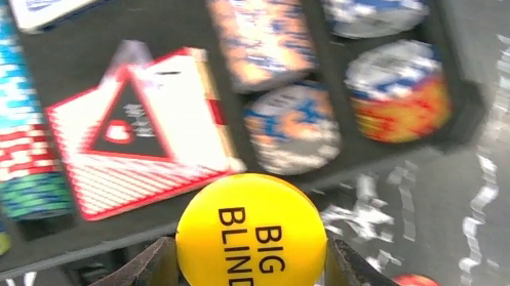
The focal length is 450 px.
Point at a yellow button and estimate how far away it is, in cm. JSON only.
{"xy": [250, 230], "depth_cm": 14.0}
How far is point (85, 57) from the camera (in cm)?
23.6
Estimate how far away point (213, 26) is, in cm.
21.7
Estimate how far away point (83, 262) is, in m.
0.258
